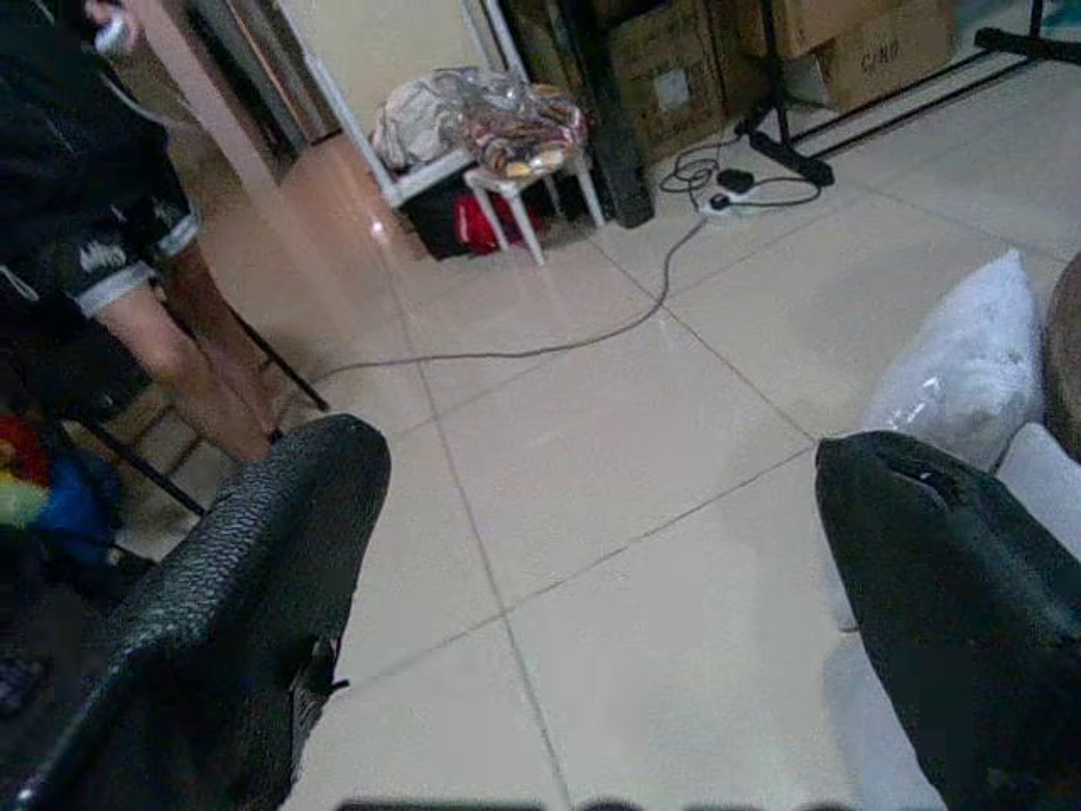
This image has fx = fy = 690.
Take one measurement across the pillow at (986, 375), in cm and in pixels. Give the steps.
Actual size ≈ 14.8 cm
Opposite edges: (921, 327), (1039, 415)
Apparent size = sqrt((1039 - 921)^2 + (415 - 327)^2) = 147 px
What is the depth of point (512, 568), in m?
1.132
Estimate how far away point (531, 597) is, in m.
1.079
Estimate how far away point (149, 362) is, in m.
1.155
